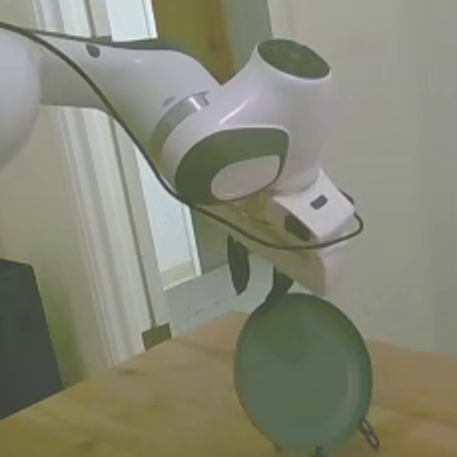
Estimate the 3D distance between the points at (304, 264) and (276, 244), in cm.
3.9
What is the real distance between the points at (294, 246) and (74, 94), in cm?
26.9
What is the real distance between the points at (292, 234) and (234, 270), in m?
0.165
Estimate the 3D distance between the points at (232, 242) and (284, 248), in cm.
9.3
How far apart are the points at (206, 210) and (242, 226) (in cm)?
5.5
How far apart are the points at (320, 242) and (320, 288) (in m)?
0.072
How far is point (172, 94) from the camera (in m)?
0.688
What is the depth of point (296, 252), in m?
0.823
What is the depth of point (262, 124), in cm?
68.8
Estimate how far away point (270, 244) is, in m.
0.843
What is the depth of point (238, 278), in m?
0.933
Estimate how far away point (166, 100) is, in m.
0.686
